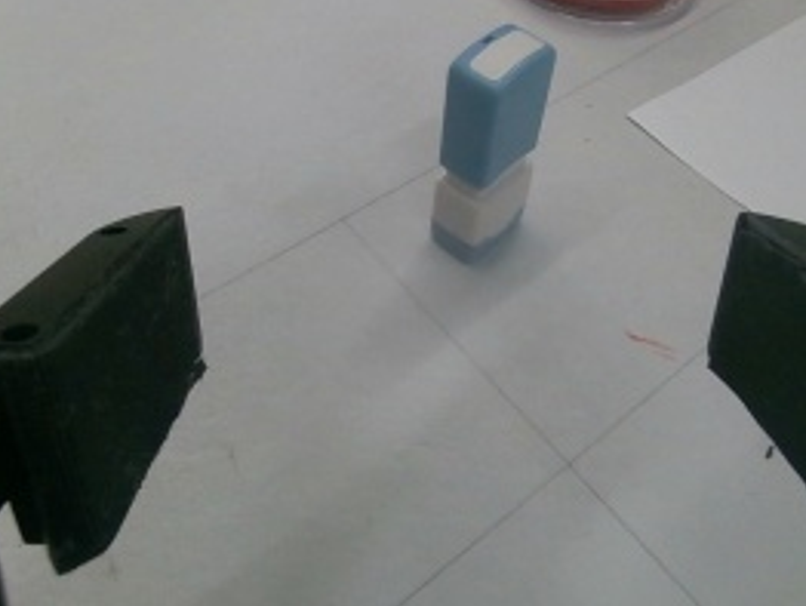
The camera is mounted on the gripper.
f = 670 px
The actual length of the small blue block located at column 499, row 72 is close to four centimetres.
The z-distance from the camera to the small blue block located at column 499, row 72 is fourteen centimetres.
